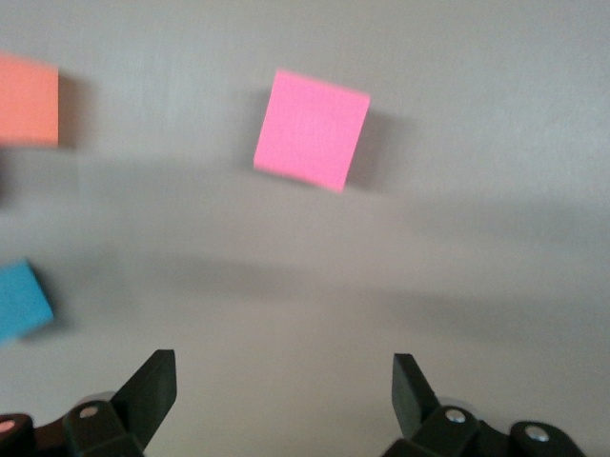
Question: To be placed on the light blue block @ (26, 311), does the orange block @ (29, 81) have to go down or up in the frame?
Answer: down

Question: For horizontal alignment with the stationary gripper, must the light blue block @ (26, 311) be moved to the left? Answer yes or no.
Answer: no

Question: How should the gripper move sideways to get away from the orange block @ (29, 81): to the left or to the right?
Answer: right

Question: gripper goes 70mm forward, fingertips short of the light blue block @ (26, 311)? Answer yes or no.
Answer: yes

